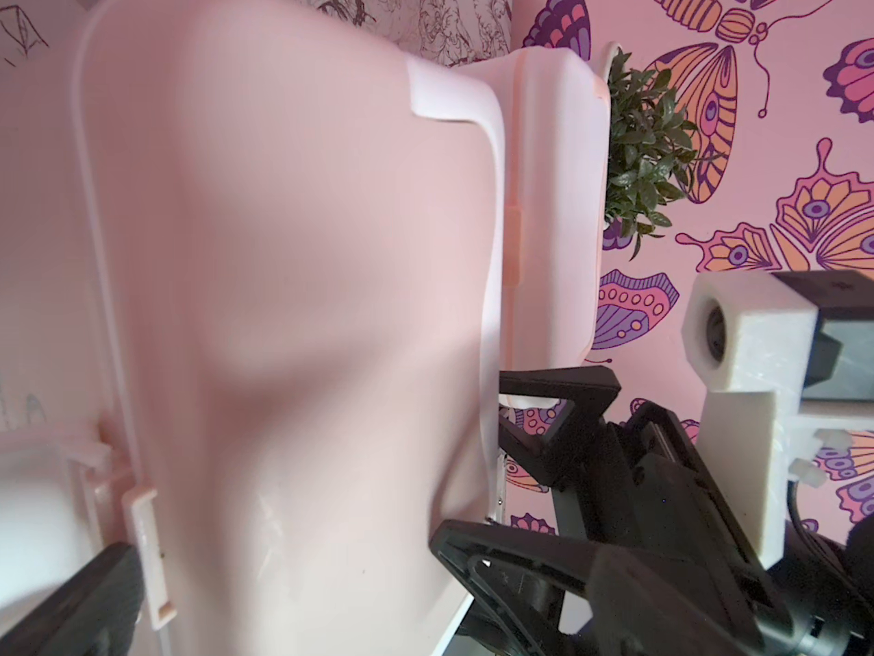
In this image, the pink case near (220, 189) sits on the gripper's left.
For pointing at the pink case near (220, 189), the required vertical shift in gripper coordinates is up.
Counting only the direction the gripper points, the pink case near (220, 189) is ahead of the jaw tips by 2 centimetres.
